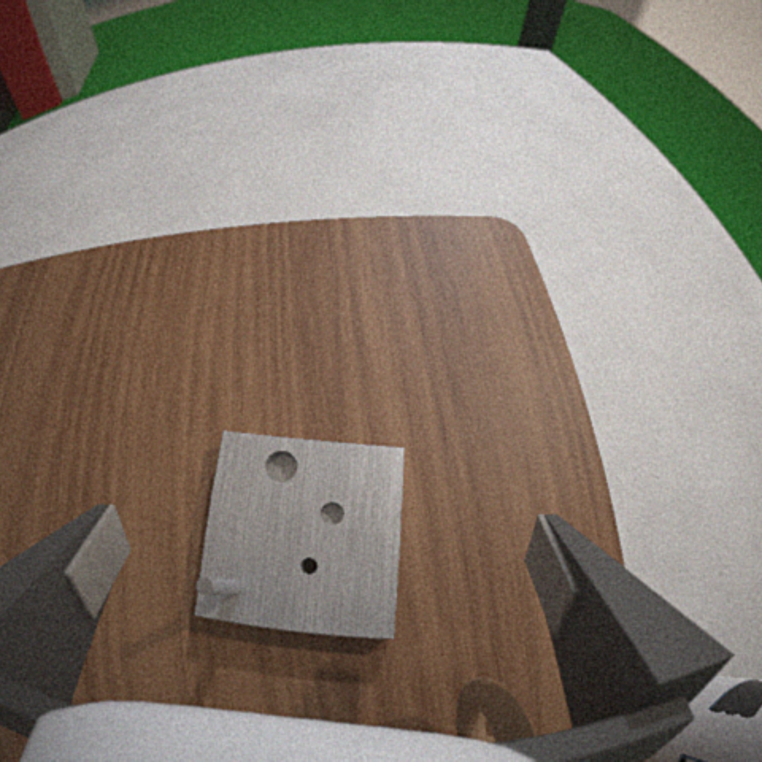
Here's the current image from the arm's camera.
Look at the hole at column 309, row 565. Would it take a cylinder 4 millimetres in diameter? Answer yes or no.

Yes.

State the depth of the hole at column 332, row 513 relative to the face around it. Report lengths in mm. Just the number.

6

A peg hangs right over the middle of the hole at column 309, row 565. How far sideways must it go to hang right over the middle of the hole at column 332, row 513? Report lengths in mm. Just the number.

21

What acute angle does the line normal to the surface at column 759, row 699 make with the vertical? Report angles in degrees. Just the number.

90

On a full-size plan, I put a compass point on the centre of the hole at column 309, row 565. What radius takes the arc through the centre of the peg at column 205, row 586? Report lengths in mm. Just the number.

28

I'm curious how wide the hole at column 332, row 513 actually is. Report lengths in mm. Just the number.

9

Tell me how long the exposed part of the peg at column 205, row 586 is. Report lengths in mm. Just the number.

39

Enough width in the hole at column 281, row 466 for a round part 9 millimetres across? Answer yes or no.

Yes.

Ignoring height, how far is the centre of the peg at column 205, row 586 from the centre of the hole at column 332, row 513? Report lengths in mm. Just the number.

45

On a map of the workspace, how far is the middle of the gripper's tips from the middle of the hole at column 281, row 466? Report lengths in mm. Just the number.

38

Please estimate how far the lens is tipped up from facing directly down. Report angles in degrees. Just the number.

26

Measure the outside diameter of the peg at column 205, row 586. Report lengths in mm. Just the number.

5

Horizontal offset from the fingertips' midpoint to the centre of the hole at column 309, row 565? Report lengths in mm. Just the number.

7

